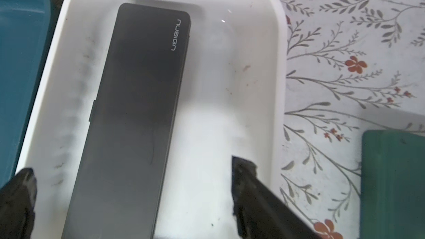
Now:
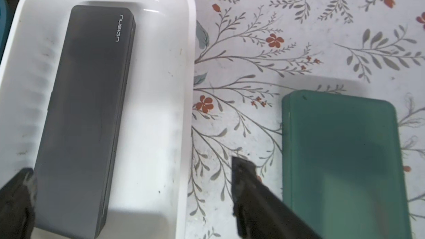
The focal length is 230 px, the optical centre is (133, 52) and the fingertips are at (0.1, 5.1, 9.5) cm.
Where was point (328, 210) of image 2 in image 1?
out of view
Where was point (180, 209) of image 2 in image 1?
out of view
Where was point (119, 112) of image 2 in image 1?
[170, 130]
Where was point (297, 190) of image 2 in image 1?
out of view
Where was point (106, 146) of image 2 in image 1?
[159, 168]
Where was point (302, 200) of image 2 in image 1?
out of view
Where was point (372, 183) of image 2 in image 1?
out of view
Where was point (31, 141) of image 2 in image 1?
[68, 152]
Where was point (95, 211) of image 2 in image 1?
out of view
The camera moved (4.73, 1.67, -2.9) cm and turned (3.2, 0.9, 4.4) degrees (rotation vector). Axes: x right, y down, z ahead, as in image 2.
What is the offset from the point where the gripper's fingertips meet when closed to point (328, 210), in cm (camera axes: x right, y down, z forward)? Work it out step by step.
Match in image 1: out of view, so can't triangulate
Depth by eye: about 17.0 cm
Right of the camera: about 14.5 cm
Down from the camera: about 11.0 cm
Offset = (right, down, depth) - fingertips = (14.5, 11.0, 17.0) - (0.1, 5.1, 9.5) = (14.4, 5.9, 7.5) cm
Is that point where the fingertips would close? no
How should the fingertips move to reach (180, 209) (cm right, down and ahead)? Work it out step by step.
Match in image 1: out of view, so can't triangulate
Depth by eye: about 14.7 cm
Right of the camera: about 3.0 cm
Down from the camera: about 9.4 cm
Offset = (right, down, depth) - fingertips = (3.0, 9.4, 14.7) - (0.1, 5.1, 9.5) = (2.9, 4.3, 5.2) cm
Is that point where the fingertips would close? no
